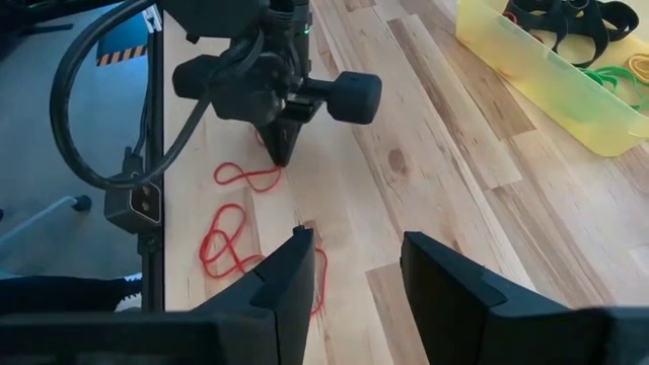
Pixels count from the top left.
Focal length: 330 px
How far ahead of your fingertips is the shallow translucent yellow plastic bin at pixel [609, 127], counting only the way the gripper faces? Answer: 7.8 inches
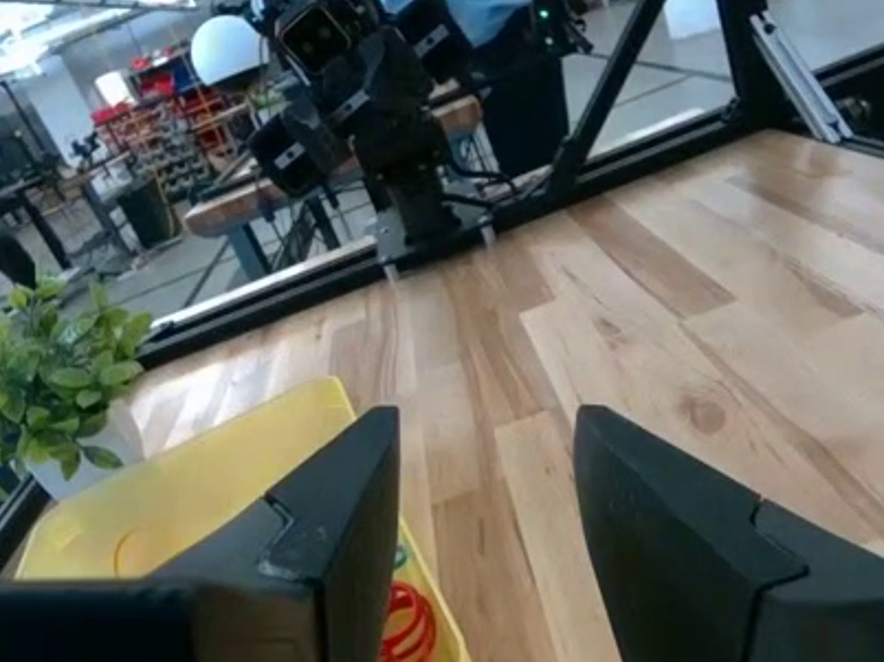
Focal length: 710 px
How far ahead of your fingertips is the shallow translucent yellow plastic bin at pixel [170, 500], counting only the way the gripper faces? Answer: 10.3 inches
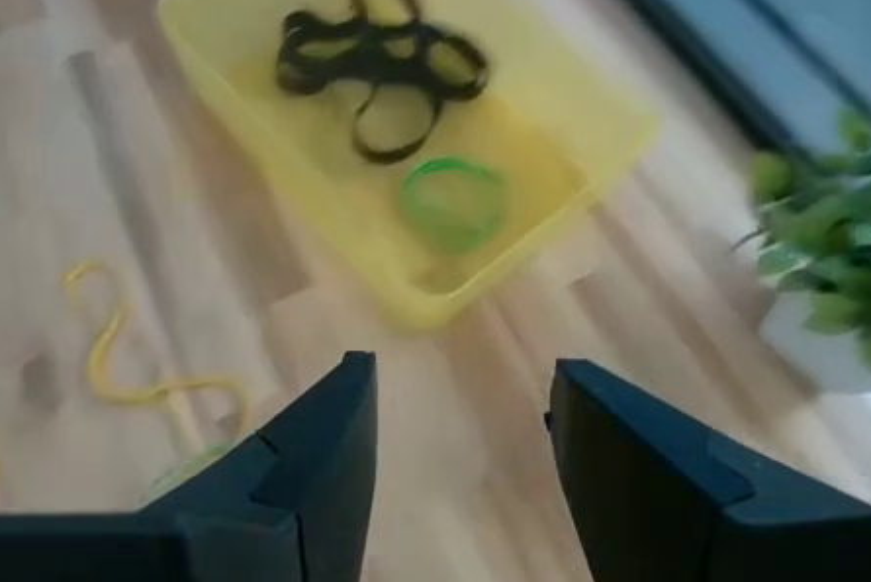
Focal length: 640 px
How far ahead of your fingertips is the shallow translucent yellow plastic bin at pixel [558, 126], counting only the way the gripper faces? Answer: 13.1 inches
